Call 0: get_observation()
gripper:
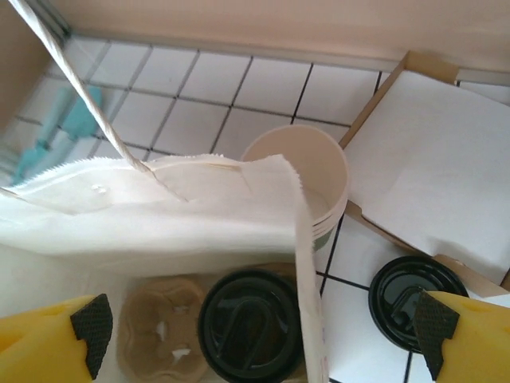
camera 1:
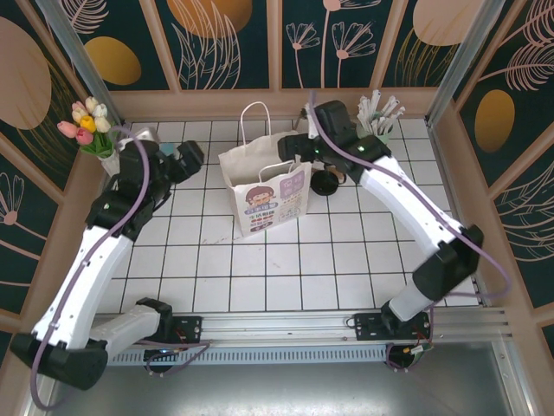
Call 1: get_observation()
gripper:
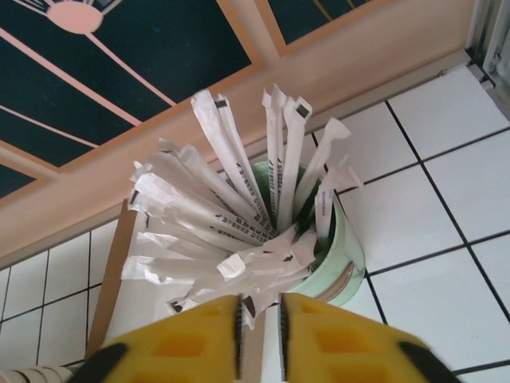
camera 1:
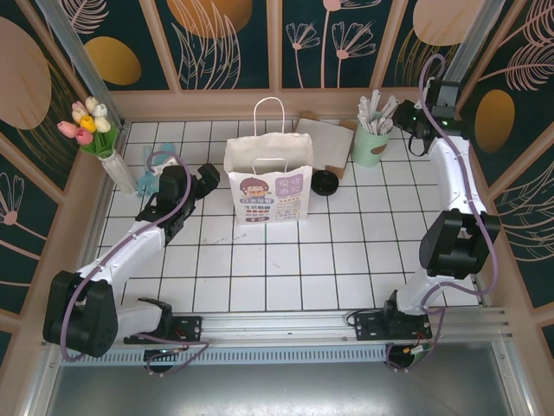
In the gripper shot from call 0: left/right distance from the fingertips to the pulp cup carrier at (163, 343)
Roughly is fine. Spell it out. Left eleven centimetres.
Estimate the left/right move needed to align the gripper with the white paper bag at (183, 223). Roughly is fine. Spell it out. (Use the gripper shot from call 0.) Left five centimetres.
